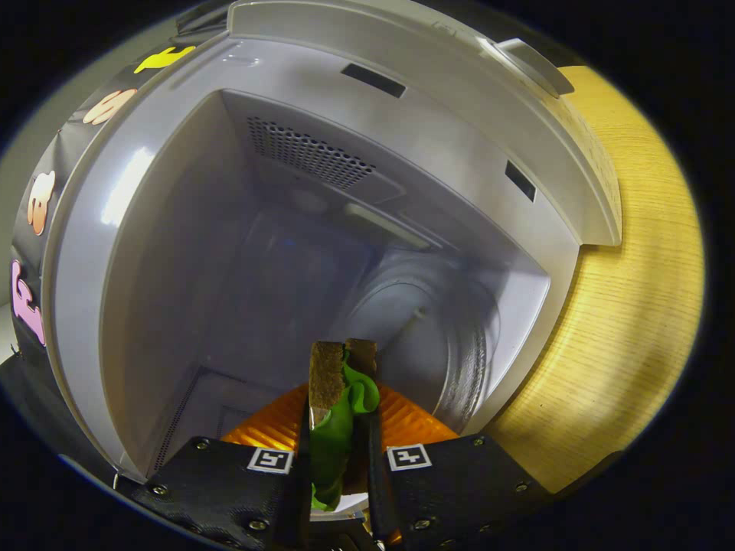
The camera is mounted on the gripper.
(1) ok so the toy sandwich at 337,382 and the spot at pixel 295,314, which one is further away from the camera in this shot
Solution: the spot at pixel 295,314
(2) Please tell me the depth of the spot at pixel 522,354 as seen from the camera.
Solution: 12.4 cm
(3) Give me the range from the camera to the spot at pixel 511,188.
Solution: 10.1 cm
